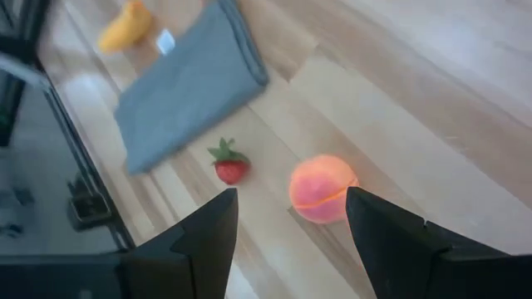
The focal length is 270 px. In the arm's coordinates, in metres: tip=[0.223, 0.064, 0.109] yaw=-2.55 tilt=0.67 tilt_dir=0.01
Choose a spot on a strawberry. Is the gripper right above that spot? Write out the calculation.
Strawberry: pixel (231, 163)
Spot straight below the gripper: (368, 173)
Gap right in the image ≈ -0.117 m
Gap up in the image ≈ 0.005 m
Image right, in the arm's axes = (cos(yaw), sin(yaw)) = (cos(-2.55), sin(-2.55)) = (-0.830, -0.558)
Image up, in the arm's axes = (-sin(yaw), cos(yaw)) = (0.558, -0.830)
Move = gap right × image right + gap up × image up = -0.117 × (-0.830, -0.558) + 0.005 × (0.558, -0.830) = (0.100, 0.061) m
Target = tip + move = (0.223, 0.064) + (0.100, 0.061) = (0.323, 0.125) m
Distance to move = √(0.100² + 0.061²) = 0.117 m
Lined up (within 0.02 m)? 0.117 ≥ 0.02, so no
